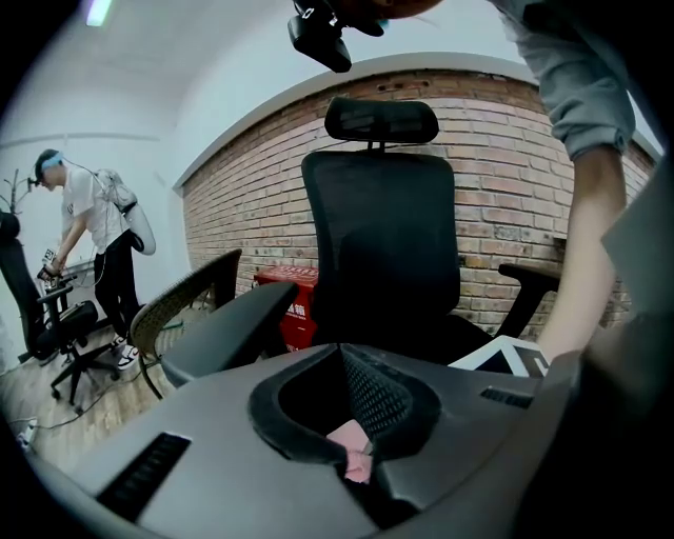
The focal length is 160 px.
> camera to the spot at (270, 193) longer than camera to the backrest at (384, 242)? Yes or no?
Yes
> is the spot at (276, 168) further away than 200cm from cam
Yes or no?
No
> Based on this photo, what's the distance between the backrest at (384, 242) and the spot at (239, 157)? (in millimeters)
Approximately 1192mm.
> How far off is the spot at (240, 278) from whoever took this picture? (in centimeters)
Approximately 114.0cm.
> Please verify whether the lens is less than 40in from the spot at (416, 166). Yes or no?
Yes
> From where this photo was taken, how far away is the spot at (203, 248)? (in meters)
I'd say 1.374m.
